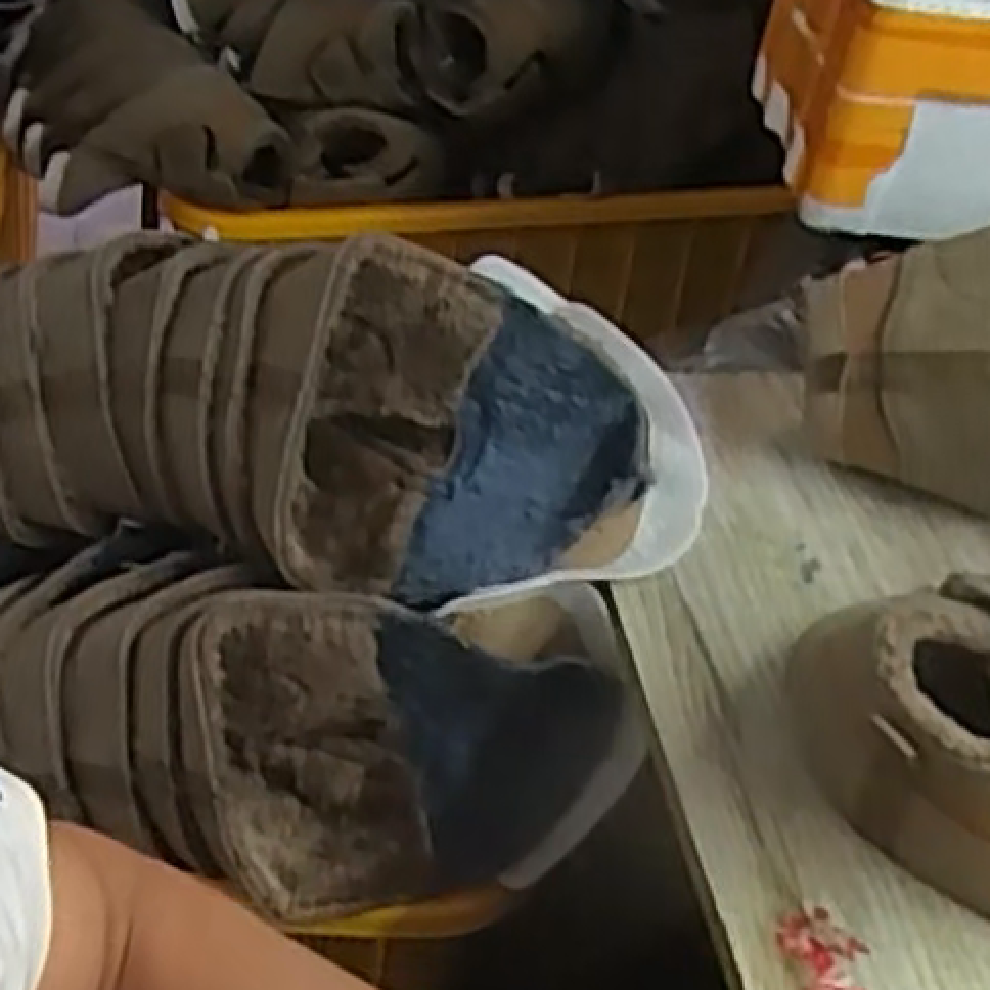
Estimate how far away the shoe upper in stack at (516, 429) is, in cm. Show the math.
Endpoints: (288, 493), (707, 493)
Actual size ≈ 21.8 cm
Apparent size = 707 - 288 = 419 px
Focal length ≈ 1370 px
Depth = focal length * actual size / apparent size = 1370 * 21.8 / 419 = 71.3 cm
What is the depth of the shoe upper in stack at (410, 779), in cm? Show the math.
Endpoints: (181, 759), (641, 759)
Actual size ≈ 23.4 cm
Apparent size = 641 - 181 = 460 px
Depth = focal length * actual size / apparent size = 1370 * 23.4 / 460 = 69.7 cm
